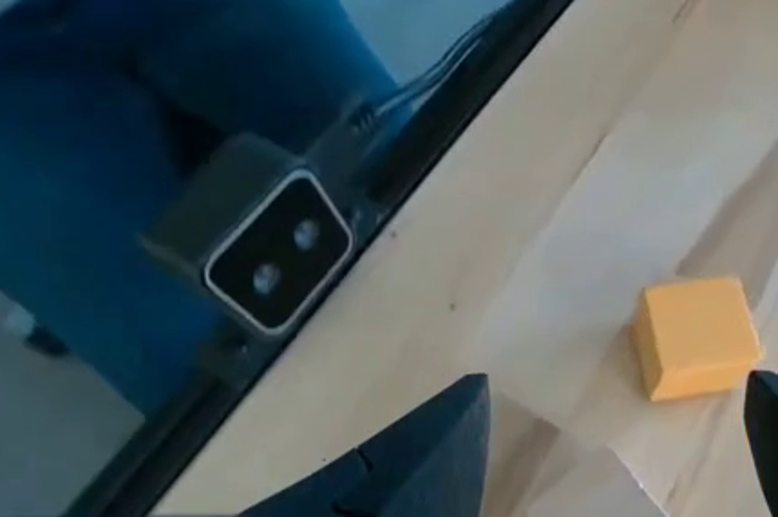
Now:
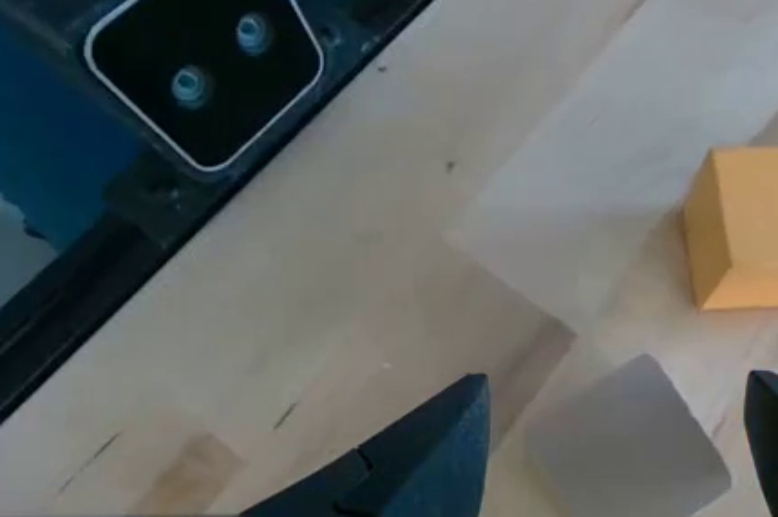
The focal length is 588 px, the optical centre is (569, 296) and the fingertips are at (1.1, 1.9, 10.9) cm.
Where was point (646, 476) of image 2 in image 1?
out of view
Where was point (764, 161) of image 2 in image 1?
[682, 293]
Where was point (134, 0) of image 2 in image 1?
[235, 235]
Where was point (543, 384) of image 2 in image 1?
[537, 471]
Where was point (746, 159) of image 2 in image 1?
[668, 293]
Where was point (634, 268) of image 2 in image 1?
[597, 375]
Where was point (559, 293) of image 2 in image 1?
[545, 399]
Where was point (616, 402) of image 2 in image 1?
[589, 484]
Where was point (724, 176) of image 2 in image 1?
[653, 307]
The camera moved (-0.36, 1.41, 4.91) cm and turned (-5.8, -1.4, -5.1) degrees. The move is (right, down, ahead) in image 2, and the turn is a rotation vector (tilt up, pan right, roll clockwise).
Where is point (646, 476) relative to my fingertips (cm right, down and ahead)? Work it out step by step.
Match in image 1: out of view, so can't triangulate
Depth by eye ≈ 10.6 cm
Right of the camera = (x − centre x) × depth / focal length = (646 − 569) × 10.6 / 588 = 1.4 cm
Down from the camera = (y − centre y) × depth / focal length = (476 − 296) × 10.6 / 588 = 3.2 cm
Offset = (right, down, depth) − fingertips = (1.4, 3.2, 10.6) − (1.1, 1.9, 10.9) = (0.3, 1.3, -0.3) cm
Between the fingers? maybe
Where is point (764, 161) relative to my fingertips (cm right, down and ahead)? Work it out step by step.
Match in image 1: (682, 293)
Lens distortion: small
Corrected for the turn = (682, 293) rotated by (5.8, 1.4, 5.1) degrees = (700, 244)
Parallax in y = 244 − 161 = 83 px
Pixels from centre = 244 − 296 = -52 px
Depth = (focal length × move down − pixels from centre × move ahead) / parallax = (588 × 1.41 − (-52) × 4.91) / 83 = (829.08 − (-255.32)) / 83 = 1084.4 / 83 = 13.1 cm
Right of the camera = (x − centre x) × depth / focal length = (764 − 569) × 13.1 / 588 = 4.3 cm
Down from the camera = (y − centre y) × depth / focal length = (161 − 296) × 13.1 / 588 = -3.0 cm
Offset = (right, down, depth) − fingertips = (4.3, -3.0, 13.1) − (1.1, 1.9, 10.9) = (3.2, -4.9, 2.2) cm
Between the fingers? no
